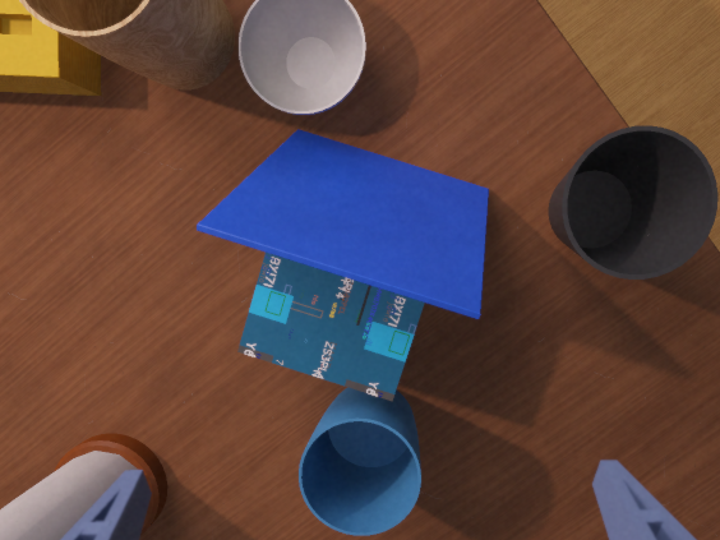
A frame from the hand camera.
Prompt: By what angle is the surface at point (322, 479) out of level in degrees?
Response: 89

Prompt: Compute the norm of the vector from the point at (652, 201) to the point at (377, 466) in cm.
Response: 28

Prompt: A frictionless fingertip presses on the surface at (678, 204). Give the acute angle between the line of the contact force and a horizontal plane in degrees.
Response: 9

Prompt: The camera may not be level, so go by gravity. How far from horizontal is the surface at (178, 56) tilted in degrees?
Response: 88

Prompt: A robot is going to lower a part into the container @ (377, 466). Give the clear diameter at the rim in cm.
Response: 7

